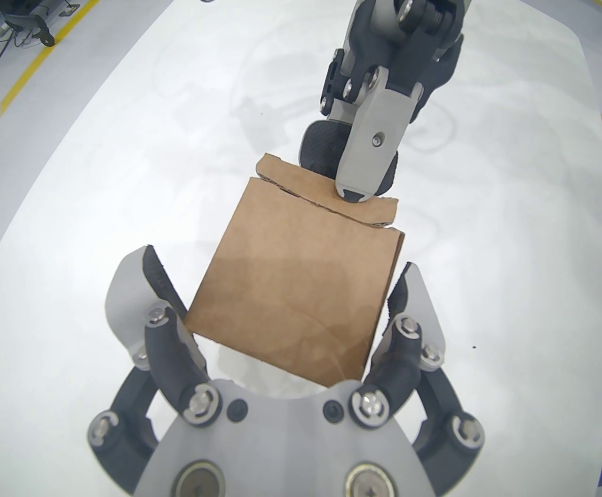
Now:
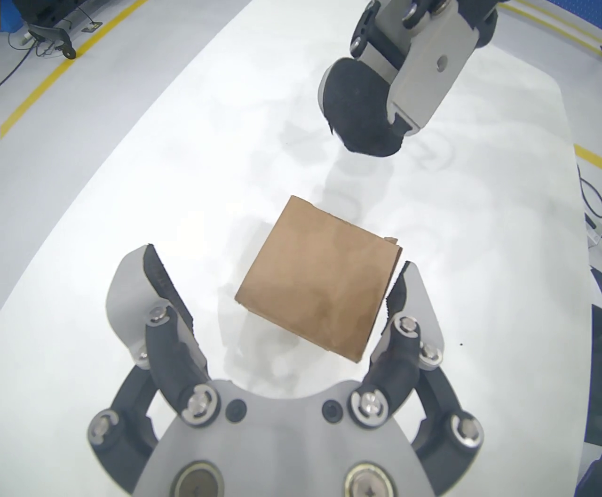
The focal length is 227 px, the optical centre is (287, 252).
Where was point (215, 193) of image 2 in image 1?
[169, 183]
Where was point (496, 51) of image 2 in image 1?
[501, 2]
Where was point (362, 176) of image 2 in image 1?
hidden
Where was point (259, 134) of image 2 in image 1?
[222, 109]
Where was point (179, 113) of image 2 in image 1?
[130, 91]
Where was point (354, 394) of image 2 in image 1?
on the gripper
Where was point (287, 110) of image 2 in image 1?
[254, 78]
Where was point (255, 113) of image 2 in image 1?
[217, 84]
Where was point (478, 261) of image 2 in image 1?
[484, 251]
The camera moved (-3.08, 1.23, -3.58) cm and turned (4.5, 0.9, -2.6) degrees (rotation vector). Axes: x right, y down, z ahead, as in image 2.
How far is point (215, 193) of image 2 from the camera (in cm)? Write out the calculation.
In image 1: (169, 183)
Lens distortion: small
With the camera's turn undone = (169, 183) rotated by (-4.5, -0.9, 2.6) degrees = (170, 196)
Shift in x = 170 - 215 = -45 px
Pixels from centre = 170 - 287 = -117 px
Depth = (focal length * move right - pixels from centre * move ahead) / shift = (227 * (-3.08) - (-117) * (-3.58)) / (-45) = (-699.16 - 418.86) / (-45) = -1118.02 / (-45) = 24.8 cm
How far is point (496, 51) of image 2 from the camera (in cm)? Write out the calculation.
In image 1: (501, 2)
Lens distortion: too large to triangulate
Depth ~ 37.3 cm
